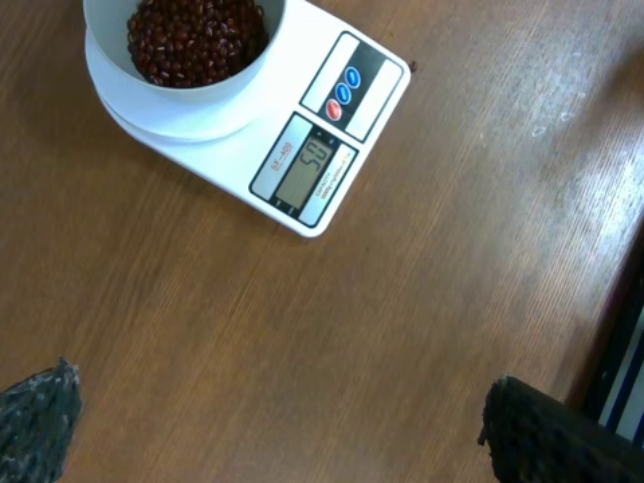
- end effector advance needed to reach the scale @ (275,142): 24.1 cm
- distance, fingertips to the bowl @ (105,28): 26.4 cm
